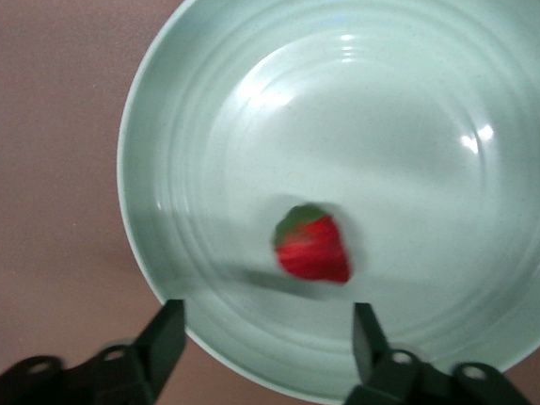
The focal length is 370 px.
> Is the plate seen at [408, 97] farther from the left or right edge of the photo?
left
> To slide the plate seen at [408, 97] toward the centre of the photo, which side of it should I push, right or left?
right
